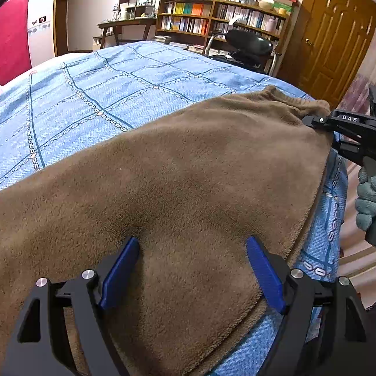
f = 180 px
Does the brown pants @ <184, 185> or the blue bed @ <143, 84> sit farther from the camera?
The blue bed

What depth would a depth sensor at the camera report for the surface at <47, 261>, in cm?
Roughly 8.4 cm

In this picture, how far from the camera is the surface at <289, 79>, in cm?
Roughly 149.9 cm

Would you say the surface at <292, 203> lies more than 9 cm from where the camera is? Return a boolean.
True

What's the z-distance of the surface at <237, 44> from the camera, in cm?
Roughly 119.6 cm

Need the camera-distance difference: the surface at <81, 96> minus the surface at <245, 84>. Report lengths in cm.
Roughly -10.5 cm

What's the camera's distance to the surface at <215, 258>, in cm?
Roughly 10.2 cm

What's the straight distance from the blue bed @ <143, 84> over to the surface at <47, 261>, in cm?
Roughly 37.8 cm

